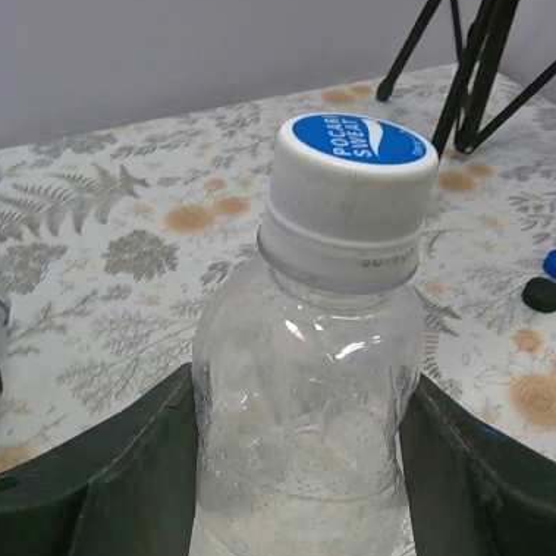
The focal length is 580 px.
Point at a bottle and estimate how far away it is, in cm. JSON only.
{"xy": [310, 336], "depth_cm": 11.2}
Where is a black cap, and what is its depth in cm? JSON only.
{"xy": [542, 292], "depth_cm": 44.5}
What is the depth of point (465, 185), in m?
0.567
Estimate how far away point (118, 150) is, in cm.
56.5
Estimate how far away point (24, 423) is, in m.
0.342
